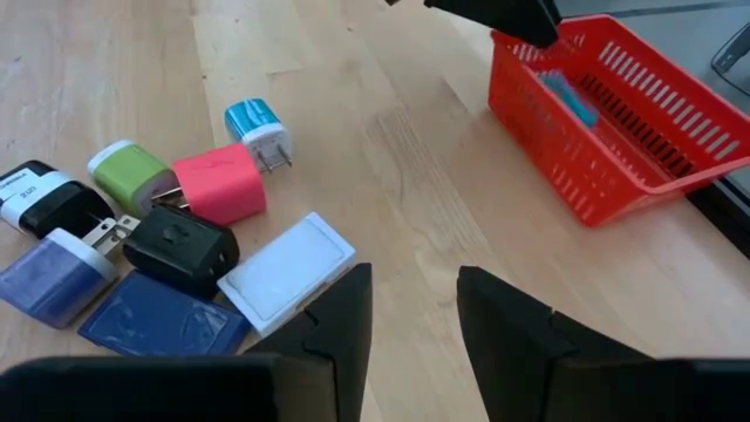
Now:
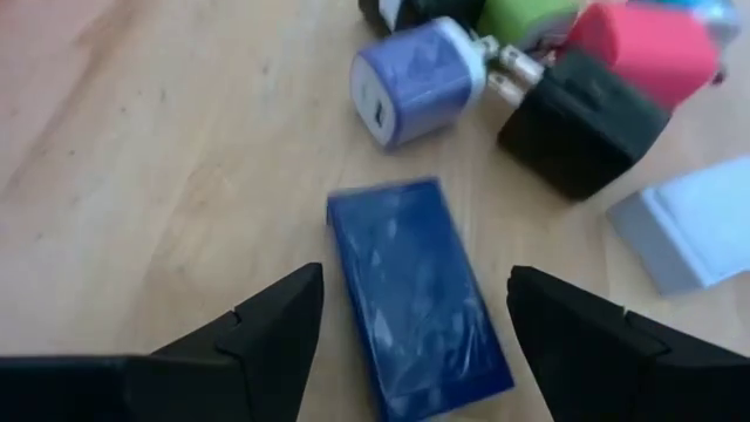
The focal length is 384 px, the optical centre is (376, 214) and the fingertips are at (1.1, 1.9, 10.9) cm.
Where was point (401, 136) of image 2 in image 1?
[60, 321]
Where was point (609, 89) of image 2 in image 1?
[179, 231]
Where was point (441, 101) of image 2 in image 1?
[69, 286]
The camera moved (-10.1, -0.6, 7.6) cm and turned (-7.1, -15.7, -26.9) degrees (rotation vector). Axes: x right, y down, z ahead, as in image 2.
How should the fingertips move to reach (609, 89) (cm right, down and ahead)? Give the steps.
Same point in image 1: (179, 231)
Lens distortion: small
With the camera's turn undone = (179, 231) rotated by (7.1, 15.7, 26.9) degrees = (316, 124)
Disparity in x = 316 - 609 = -293 px
Pixels from centre = 316 - 376 = -60 px
Depth = (focal length * move right - pixels from centre * move ahead) / disparity = (384 * (-10.1) - (-60) * 7.6) / (-293) = (-3878.4 - (-456)) / (-293) = -3422.4 / (-293) = 11.7 cm
Right of the camera = (x - centre x) * depth / focal length = (609 - 376) * 11.7 / 384 = 7.1 cm
Down from the camera = (y - centre y) * depth / focal length = (89 - 214) * 11.7 / 384 = -3.8 cm
From the fingertips = (right, down, depth) - fingertips = (7.1, -3.8, 11.7) - (1.1, 1.9, 10.9) = (6.0, -5.7, 0.8) cm
Between the fingers? no
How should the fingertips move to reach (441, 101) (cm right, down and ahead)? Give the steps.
Same point in image 1: (69, 286)
Lens distortion: small
With the camera's turn undone = (69, 286) rotated by (7.1, 15.7, 26.9) degrees = (220, 130)
Disparity in x = 220 - 441 = -221 px
Pixels from centre = 220 - 376 = -156 px
Depth = (focal length * move right - pixels from centre * move ahead) / disparity = (384 * (-10.1) - (-156) * 7.6) / (-221) = (-3878.4 - (-1185.6)) / (-221) = -2692.8 / (-221) = 12.2 cm
Right of the camera = (x - centre x) * depth / focal length = (441 - 376) * 12.2 / 384 = 2.1 cm
Down from the camera = (y - centre y) * depth / focal length = (101 - 214) * 12.2 / 384 = -3.6 cm
From the fingertips = (right, down, depth) - fingertips = (2.1, -3.6, 12.2) - (1.1, 1.9, 10.9) = (1.0, -5.5, 1.3) cm
Between the fingers? no
